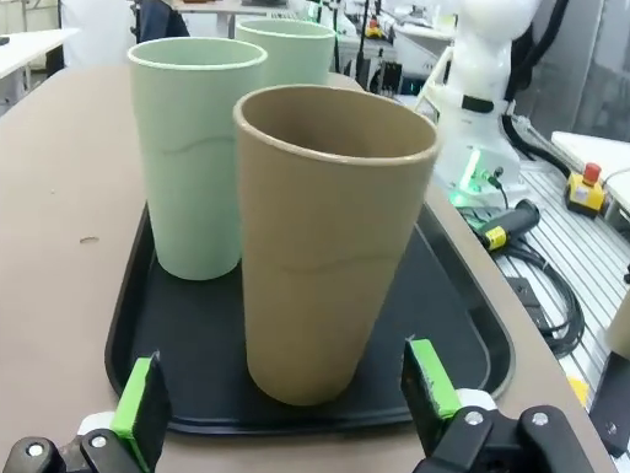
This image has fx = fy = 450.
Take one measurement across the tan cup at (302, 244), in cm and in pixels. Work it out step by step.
Real size ≈ 7.2 cm
Opposite edges: (243, 248), (409, 239)
Apparent size = √((409 − 243)² + (248 − 239)²) = 166 px
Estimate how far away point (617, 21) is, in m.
2.303
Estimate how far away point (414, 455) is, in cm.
21.6
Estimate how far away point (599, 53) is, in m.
2.528
